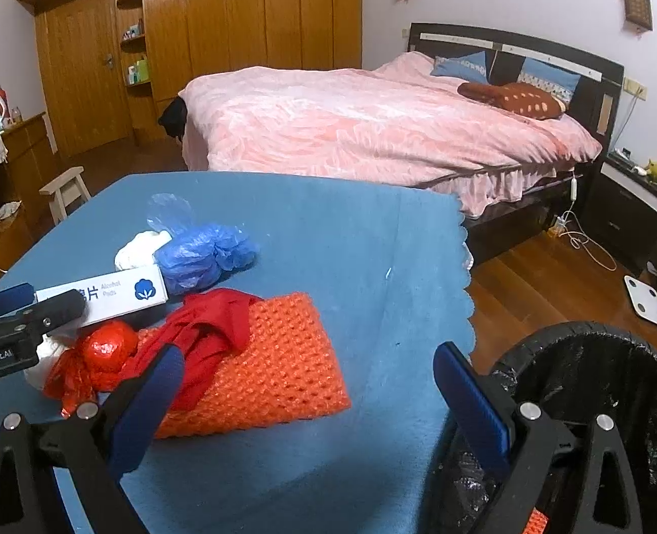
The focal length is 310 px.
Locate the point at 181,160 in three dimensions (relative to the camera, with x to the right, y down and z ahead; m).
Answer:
(-1.048, -0.765, 1.954)

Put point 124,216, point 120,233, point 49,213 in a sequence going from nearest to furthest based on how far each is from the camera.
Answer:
point 120,233 → point 124,216 → point 49,213

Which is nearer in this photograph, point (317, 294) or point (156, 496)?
point (156, 496)

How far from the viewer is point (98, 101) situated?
225.9cm

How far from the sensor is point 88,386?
0.16 m

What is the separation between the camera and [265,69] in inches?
63.73

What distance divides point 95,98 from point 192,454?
3.67m

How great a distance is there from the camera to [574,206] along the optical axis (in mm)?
1199

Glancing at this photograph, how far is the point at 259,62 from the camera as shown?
2.50 m

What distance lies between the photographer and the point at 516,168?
2.845 ft

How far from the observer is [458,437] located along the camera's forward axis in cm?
14.8

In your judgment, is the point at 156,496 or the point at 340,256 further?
the point at 340,256

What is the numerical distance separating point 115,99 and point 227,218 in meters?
3.39

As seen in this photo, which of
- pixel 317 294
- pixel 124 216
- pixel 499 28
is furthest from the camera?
pixel 499 28

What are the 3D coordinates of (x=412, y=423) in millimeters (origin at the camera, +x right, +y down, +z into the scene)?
(54, 98, 173)

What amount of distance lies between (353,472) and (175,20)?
317.6 centimetres

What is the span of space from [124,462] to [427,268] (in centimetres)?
28.2

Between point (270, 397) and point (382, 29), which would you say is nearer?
point (270, 397)

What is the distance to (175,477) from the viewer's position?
0.446 feet

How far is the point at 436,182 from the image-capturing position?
0.72 meters

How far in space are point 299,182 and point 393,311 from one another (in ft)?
0.85

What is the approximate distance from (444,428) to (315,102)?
734 mm

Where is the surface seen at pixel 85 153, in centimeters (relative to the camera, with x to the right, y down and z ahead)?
(-261.7, -122.6, 242.5)
